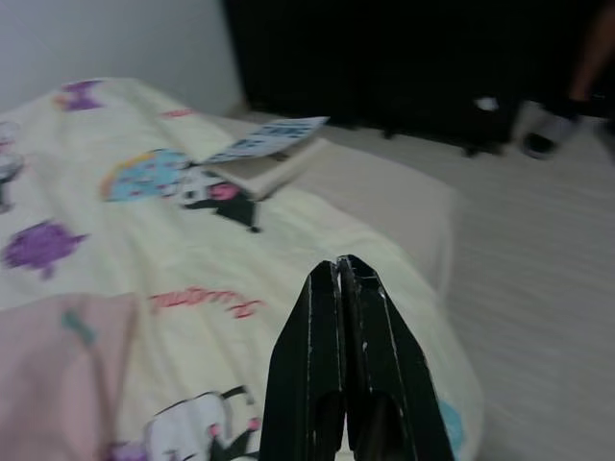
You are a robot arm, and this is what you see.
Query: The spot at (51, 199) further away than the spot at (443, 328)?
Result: yes
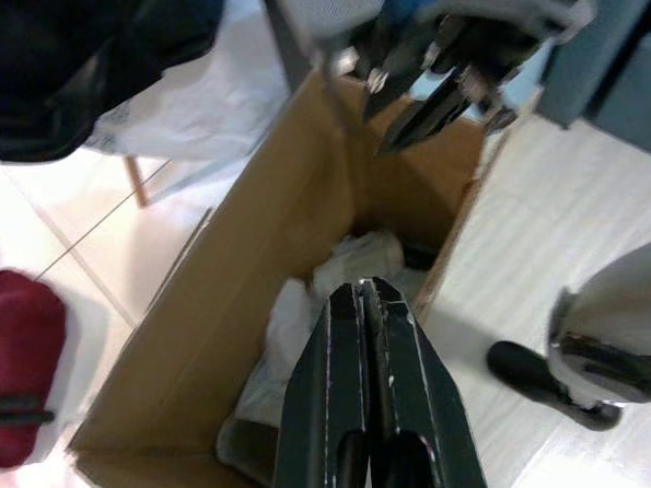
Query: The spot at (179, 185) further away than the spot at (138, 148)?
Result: yes
